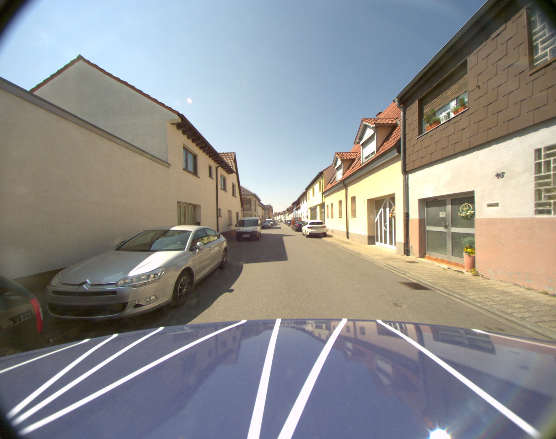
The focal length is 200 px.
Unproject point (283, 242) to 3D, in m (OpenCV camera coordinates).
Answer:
(0.31, 1.47, 13.88)

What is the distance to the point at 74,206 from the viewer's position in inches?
172

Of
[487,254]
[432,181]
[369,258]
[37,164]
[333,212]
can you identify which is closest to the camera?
[37,164]

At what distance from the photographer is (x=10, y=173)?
3336 mm

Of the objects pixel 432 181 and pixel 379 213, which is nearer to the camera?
pixel 432 181

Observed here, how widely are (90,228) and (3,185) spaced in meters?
1.66

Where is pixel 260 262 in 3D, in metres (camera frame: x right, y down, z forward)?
(-0.72, 1.61, 7.70)

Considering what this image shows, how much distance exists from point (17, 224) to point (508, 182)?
9417mm

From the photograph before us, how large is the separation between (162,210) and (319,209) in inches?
746

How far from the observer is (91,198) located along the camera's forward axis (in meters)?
4.78

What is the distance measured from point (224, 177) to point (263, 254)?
9508 mm

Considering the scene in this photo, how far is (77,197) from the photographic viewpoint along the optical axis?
4.44 m

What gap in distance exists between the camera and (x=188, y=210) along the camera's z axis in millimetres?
10302

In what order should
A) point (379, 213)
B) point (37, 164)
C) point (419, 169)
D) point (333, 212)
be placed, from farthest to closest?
point (333, 212) > point (379, 213) > point (419, 169) > point (37, 164)

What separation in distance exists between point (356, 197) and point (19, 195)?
12649 millimetres

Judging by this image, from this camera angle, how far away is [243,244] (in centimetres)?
1333

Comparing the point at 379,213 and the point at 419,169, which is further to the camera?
the point at 379,213

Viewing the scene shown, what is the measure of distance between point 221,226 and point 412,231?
12283mm

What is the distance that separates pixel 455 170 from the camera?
5.25m

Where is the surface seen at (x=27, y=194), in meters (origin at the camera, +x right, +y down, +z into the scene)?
(-4.60, -0.50, 3.57)

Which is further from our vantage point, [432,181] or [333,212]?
[333,212]

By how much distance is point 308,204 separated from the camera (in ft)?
105

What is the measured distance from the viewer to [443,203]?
5920 millimetres
